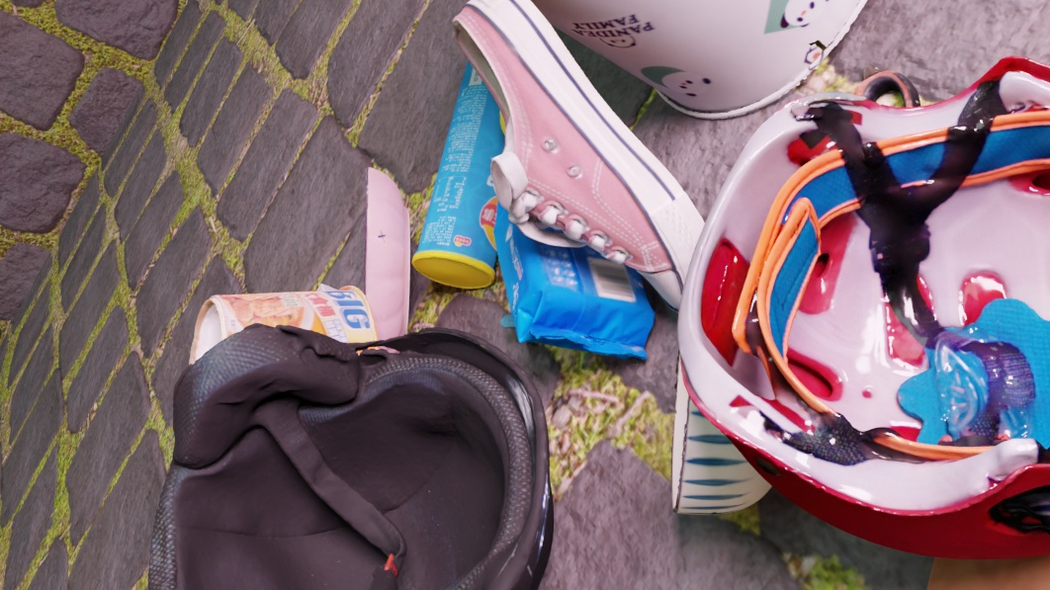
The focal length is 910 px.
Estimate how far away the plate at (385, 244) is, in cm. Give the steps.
Opposite edges: (388, 174), (384, 339)
True span ~ 14.9 cm
Apparent span = sqrt((388 - 384)**2 + (339 - 174)**2) = 165 px
Distance = focal length * true span / apparent span = 910 * 14.9 / 165 = 82.2 cm
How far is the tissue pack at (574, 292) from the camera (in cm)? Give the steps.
Opposite edges: (495, 242), (654, 319)
True span ~ 12.4 cm
Apparent span = sqrt((654 - 495)**2 + (319 - 242)**2) = 177 px
Distance = focal length * true span / apparent span = 910 * 12.4 / 177 = 63.8 cm
